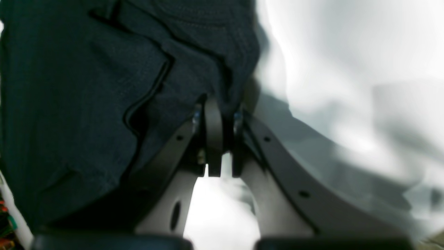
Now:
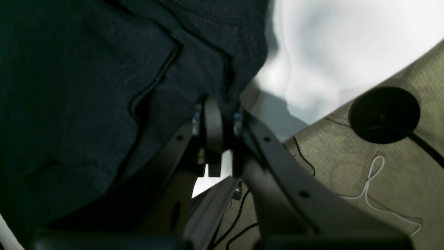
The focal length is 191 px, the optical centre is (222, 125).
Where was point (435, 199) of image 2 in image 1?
out of view
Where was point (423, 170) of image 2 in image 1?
out of view
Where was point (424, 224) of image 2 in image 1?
out of view
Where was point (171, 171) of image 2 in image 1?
on the gripper
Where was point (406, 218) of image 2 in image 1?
out of view
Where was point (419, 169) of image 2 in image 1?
out of view
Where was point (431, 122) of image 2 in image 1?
out of view
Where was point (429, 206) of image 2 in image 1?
out of view
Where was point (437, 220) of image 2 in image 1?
out of view
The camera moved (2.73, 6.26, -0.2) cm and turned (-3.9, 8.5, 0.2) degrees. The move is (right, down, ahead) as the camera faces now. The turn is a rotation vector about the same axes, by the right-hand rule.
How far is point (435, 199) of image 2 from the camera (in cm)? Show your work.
In image 1: out of view, so can't triangulate
Depth ≈ 74.4 cm
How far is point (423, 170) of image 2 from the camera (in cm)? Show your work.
In image 1: out of view, so can't triangulate
Depth ≈ 73.0 cm
